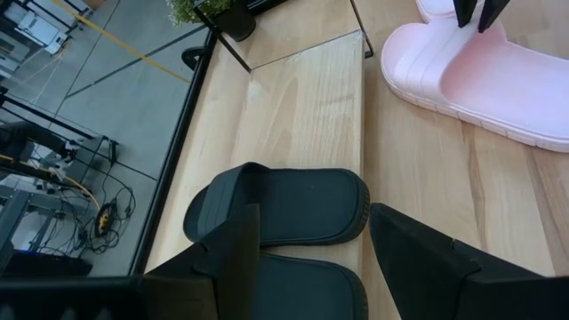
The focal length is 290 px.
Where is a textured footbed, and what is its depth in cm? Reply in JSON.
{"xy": [313, 201], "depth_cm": 28.9}
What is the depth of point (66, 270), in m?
2.02
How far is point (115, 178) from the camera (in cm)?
245.5
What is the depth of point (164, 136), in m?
2.30
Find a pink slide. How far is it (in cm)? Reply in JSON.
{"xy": [460, 72], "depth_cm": 29.9}
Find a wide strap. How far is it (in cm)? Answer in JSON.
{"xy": [216, 208], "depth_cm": 31.0}
